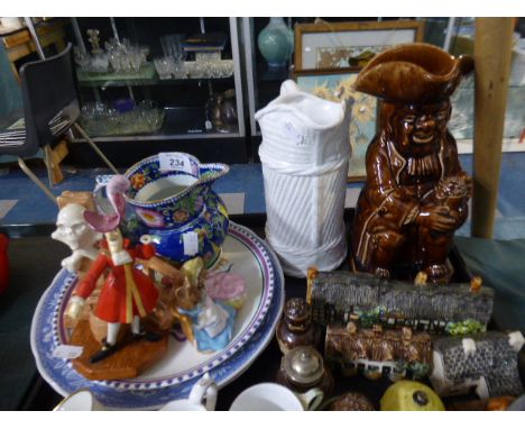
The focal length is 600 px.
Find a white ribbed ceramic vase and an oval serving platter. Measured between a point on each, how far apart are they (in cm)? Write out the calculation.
White ribbed ceramic vase: at (305, 178), depth ≈ 75.1 cm
Oval serving platter: at (180, 353), depth ≈ 71.0 cm
Difference in the image plane ≈ 25.9 cm
Depth difference = 75.1 − 71.0 = 4.1 cm
Distance = √(difference in the image plane² + depth difference²) = √(25.9² + 4.1²) = 26.2 cm
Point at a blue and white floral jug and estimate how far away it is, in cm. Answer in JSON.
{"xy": [177, 206], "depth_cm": 72.3}
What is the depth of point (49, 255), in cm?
92.8
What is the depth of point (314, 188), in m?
0.759
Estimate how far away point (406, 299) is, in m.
0.703
